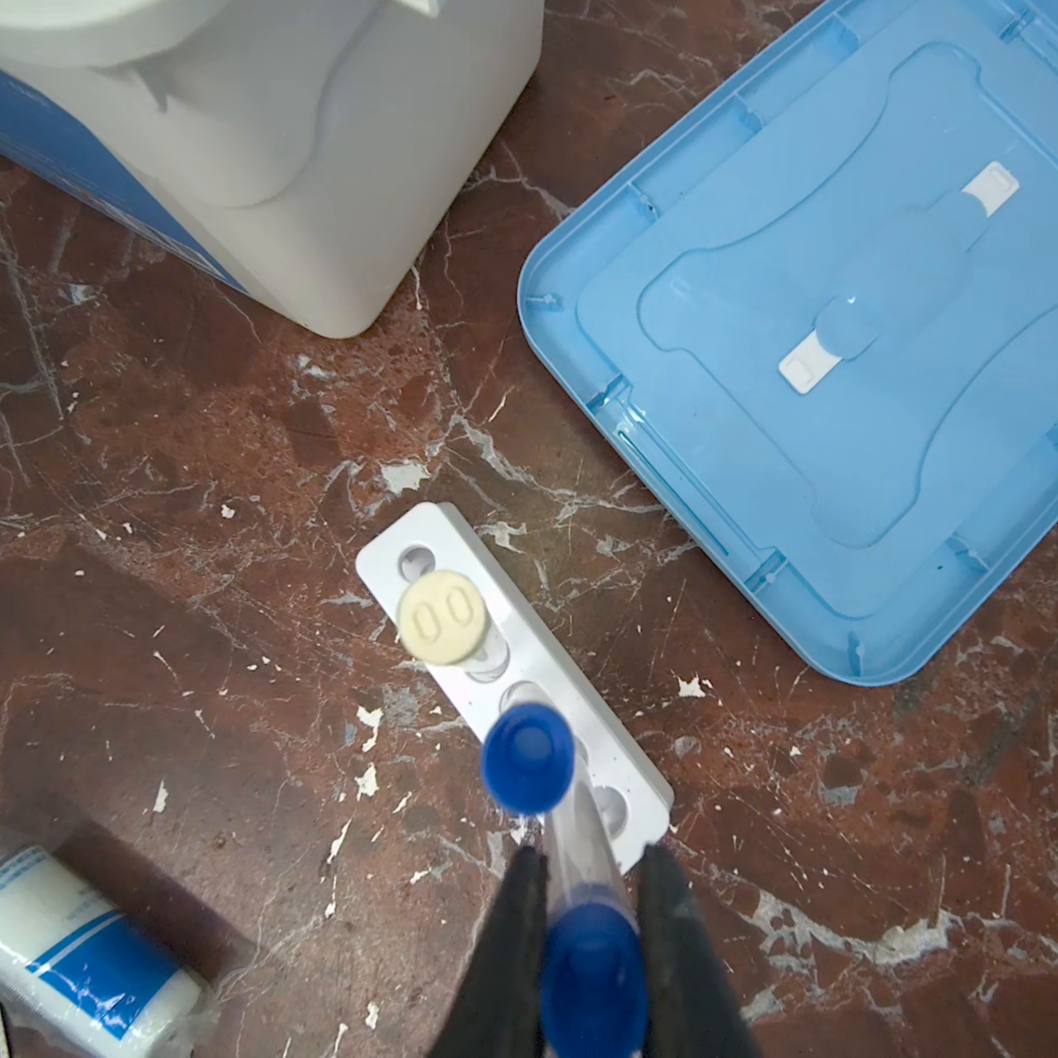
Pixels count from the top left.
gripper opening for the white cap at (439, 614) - 15 millimetres
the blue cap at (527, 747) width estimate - 15 millimetres
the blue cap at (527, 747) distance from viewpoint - 99 millimetres
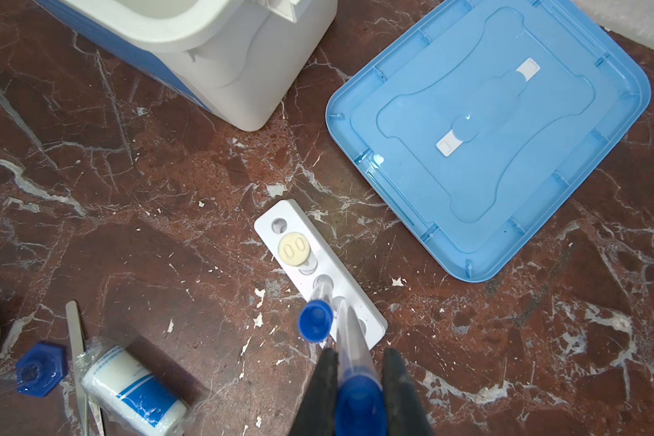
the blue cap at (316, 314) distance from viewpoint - 133 millimetres
